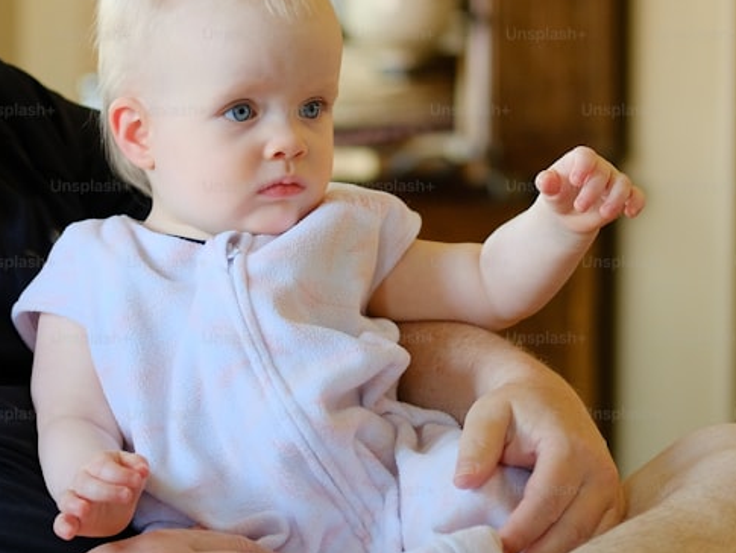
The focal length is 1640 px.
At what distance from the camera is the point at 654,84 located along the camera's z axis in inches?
140

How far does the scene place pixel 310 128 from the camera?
1.47 meters

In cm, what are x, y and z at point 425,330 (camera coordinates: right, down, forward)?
(6, 5, 164)

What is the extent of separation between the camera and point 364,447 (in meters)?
1.43

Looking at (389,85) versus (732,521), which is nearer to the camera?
(732,521)

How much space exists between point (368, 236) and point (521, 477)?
27 centimetres

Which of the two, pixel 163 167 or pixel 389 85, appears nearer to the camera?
pixel 163 167

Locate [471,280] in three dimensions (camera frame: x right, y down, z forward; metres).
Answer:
(0.10, 0.00, 1.60)

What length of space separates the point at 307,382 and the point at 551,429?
8.5 inches

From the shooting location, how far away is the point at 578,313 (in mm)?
3485

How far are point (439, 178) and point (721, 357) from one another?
688 millimetres

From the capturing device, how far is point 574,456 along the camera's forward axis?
4.66 feet

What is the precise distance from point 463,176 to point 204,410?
203 centimetres

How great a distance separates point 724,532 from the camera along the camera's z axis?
53.3 inches

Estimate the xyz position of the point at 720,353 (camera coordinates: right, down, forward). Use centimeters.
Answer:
(72, 16, 343)

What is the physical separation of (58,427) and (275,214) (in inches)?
10.6

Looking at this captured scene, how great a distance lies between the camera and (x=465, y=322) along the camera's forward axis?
1.65 metres

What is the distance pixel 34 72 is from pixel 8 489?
9.03 ft

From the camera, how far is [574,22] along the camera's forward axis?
349cm

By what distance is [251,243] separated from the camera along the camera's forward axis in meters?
1.46
